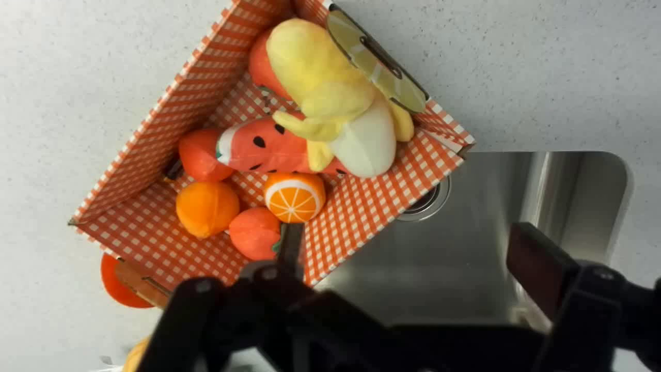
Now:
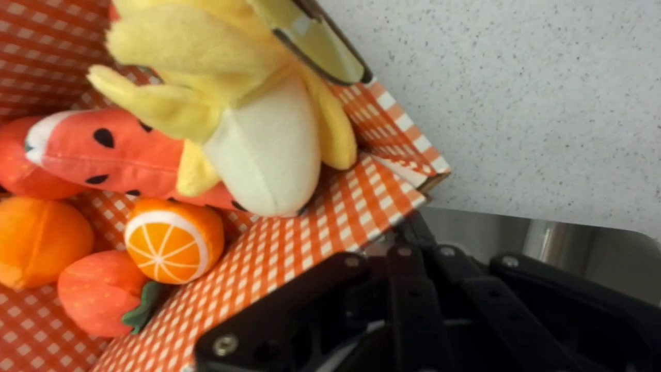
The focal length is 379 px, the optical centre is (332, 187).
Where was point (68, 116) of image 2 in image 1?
[235, 131]
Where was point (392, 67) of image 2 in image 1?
[427, 62]
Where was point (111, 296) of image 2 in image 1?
[265, 235]
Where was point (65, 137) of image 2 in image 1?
[239, 145]
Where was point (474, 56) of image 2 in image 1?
[484, 46]
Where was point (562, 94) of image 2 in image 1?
[547, 64]
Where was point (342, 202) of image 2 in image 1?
[409, 163]
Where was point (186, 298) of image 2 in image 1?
[309, 231]
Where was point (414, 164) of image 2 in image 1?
[453, 137]
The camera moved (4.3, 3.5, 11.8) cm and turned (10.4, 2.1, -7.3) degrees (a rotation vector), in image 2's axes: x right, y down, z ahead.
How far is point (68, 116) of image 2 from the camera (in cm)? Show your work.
Same point in image 1: (235, 131)
Lens distortion: small
Without the rotation = (235, 131) rotated by (-10.4, -2.1, 7.3) degrees = (225, 187)
Disparity in x = 225 - 68 = 157 px
Pixels from centre = 225 - 332 = -107 px
Depth = (focal length · move right - pixels from centre · move ahead) / disparity = (379 · 4.3 - (-107) · 11.8) / 157 = (1629.7 - (-1262.6)) / 157 = 2892.3 / 157 = 18.4 cm
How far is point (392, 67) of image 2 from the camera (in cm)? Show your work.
Same point in image 1: (427, 62)
Lens distortion: small
Without the rotation = (427, 62) rotated by (-10.4, -2.1, 7.3) degrees = (419, 147)
Disparity in y = 147 - 67 = 80 px
Pixels from centre = 147 - 187 = -40 px
Depth = (focal length · move down - pixels from centre · move ahead) / disparity = (379 · 3.5 - (-40) · 11.8) / 80 = (1326.5 - (-472)) / 80 = 1798.5 / 80 = 22.5 cm
